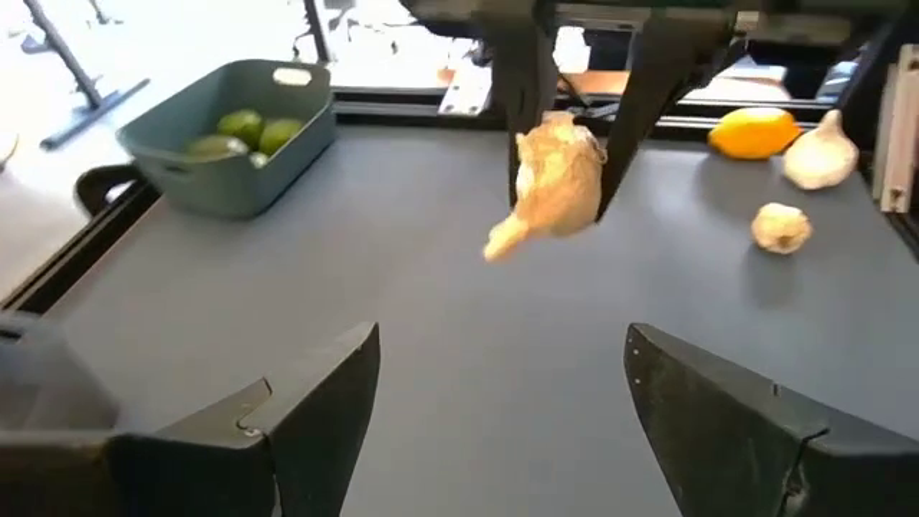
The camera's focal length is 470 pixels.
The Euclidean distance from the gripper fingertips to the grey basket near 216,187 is 0.400 m.
